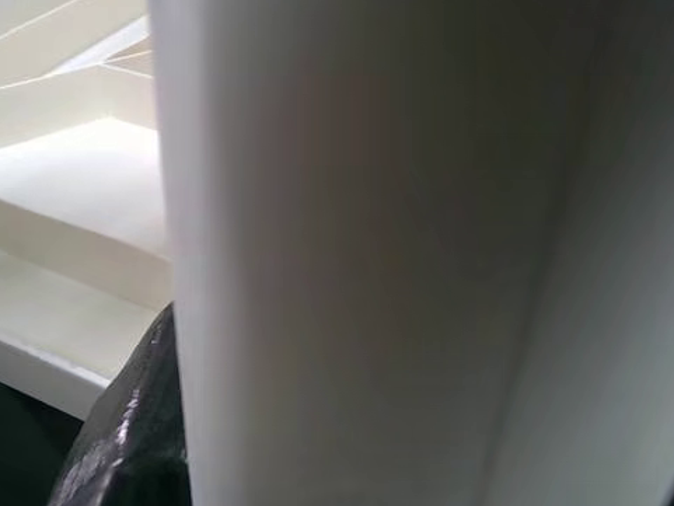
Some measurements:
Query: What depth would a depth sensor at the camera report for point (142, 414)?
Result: The depth at point (142, 414) is 60 millimetres.
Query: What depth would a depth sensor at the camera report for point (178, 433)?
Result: The depth at point (178, 433) is 60 millimetres.
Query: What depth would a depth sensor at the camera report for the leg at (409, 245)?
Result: The depth at the leg at (409, 245) is 48 millimetres.
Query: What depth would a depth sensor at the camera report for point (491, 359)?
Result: The depth at point (491, 359) is 53 millimetres.
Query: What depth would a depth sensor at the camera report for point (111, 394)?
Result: The depth at point (111, 394) is 65 millimetres.
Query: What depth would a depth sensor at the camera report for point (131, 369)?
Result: The depth at point (131, 369) is 66 millimetres.
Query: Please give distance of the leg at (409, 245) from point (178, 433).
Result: As the crow flies, the leg at (409, 245) to point (178, 433) is 32 millimetres.
